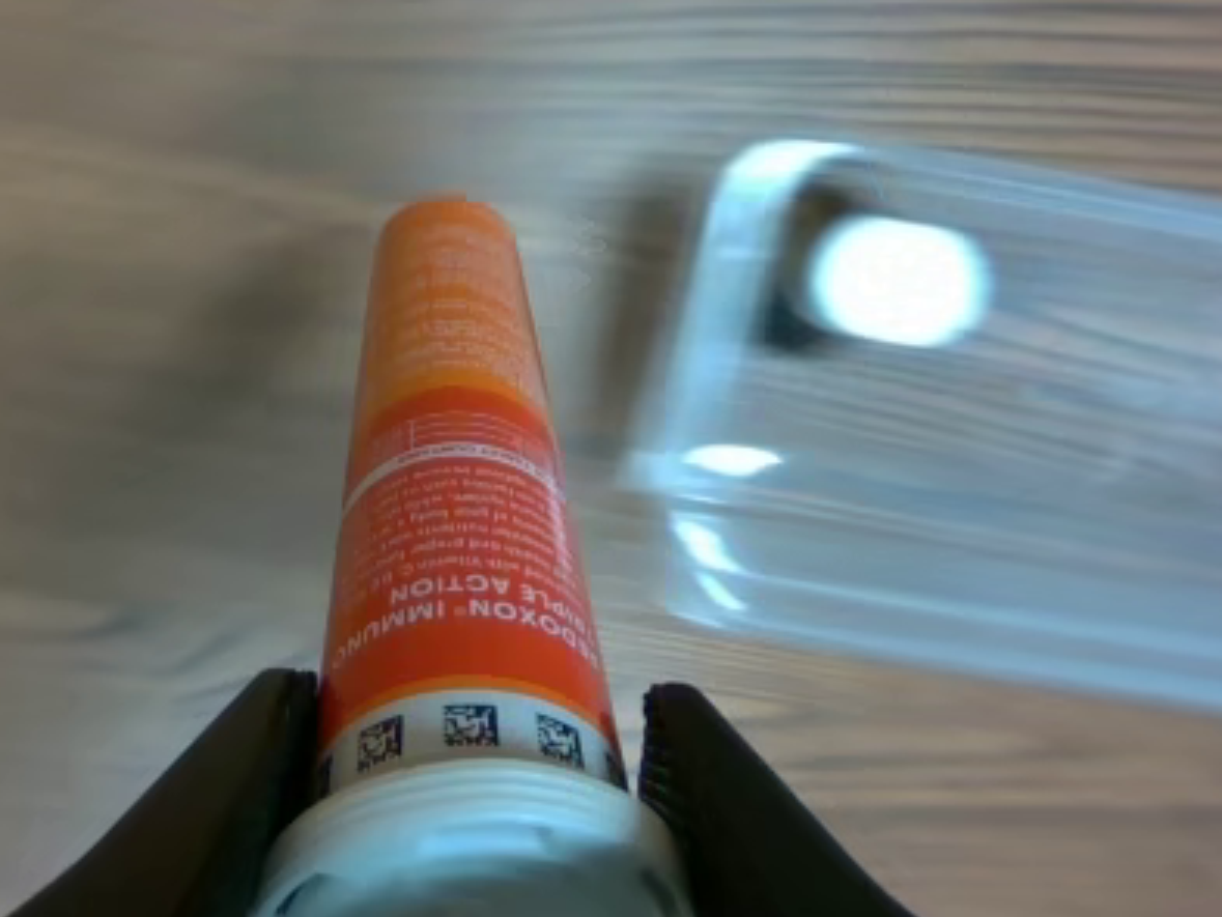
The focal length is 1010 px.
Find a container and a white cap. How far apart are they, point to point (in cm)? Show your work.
Container: pixel (1049, 439), depth ≈ 36.4 cm
White cap: pixel (471, 840), depth ≈ 7.0 cm
Difference across the image ≈ 21.0 cm
Depth difference = 36.4 − 7.0 = 29.4 cm
Total distance = √(difference across the image² + depth difference²) = √(21.0² + 29.4²) = 36.1 cm
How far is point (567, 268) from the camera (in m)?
0.346
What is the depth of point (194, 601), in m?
0.359
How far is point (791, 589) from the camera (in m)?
0.368
